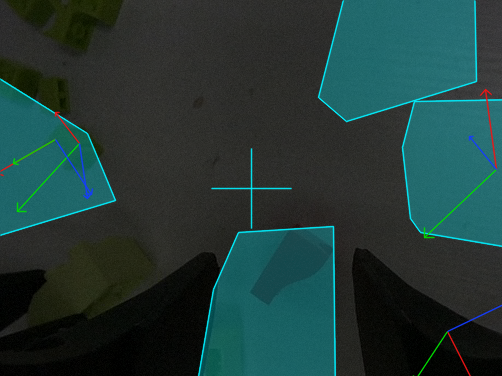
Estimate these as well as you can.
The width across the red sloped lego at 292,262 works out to 1.6cm.
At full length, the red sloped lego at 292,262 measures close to 3.4cm.
